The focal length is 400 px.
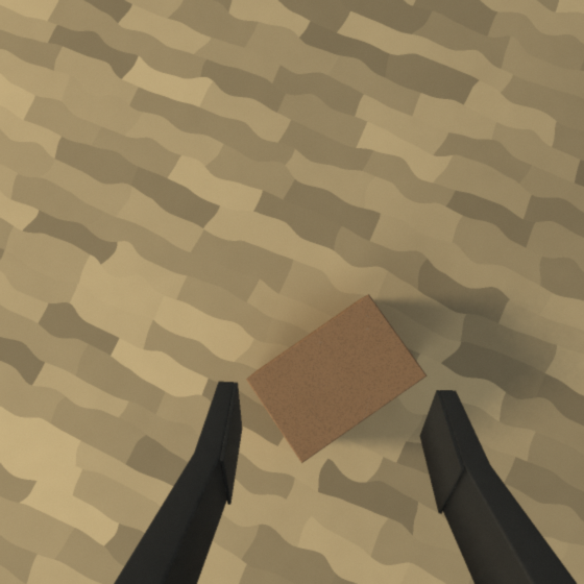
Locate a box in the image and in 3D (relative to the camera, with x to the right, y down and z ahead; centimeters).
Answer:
(335,378), at (2.4, 4.8, 22.7)

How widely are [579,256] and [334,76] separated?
21.2cm

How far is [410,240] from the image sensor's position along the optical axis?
11.02 inches

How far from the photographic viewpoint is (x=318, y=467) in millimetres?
269

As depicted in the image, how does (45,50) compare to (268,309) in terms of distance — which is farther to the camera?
(45,50)

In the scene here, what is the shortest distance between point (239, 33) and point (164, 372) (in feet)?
0.829

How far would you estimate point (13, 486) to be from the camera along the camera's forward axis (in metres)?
0.276

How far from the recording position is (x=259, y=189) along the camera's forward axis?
287mm

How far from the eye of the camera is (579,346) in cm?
26.9

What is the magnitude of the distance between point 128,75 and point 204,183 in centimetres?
10.1

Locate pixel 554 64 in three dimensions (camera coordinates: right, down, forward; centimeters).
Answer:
(18.7, -16.2, 28.7)

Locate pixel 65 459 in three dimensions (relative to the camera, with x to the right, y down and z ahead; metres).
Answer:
(-0.155, 0.115, 0.276)

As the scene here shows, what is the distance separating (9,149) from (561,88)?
15.80 inches

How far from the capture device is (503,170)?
28.2 cm

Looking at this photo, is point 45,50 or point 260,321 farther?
point 45,50

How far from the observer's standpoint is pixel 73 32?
0.304 meters

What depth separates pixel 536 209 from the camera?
27.8 cm
